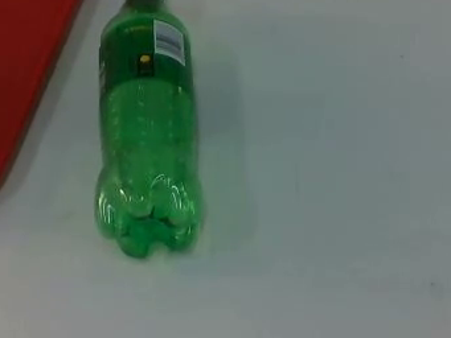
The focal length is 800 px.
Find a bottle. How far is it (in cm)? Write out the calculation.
Location: (148, 203)
Edges: (99, 111), (195, 111)
Apparent size = 195 − 99 = 96 px
True size ≈ 5.8 cm
Distance from the camera = focal length × true size ÷ apparent size = 800 × 5.8 ÷ 96 = 48.3 cm
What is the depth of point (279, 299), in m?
0.452
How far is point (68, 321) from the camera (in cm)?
45.0
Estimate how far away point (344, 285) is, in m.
0.456
